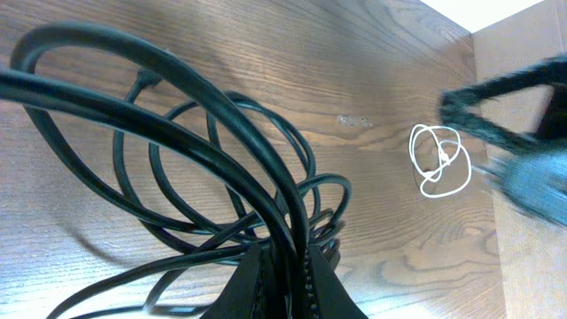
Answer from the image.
how far apart point (46,67) and point (252,76)
A: 4.3cm
B: 20.2cm
C: 9.3cm
B
Point (524,297): how much farther than point (402,65)?
A: 12.1cm
B: 1.4cm
C: 2.8cm
D: 5.9cm
A
I need to know: is point (252,76) nearer the camera than point (352,42) is?
A: Yes
B: No
A
Compare the depth of point (104,229) and point (236,273). Which is farther?
A: point (236,273)
B: point (104,229)
B
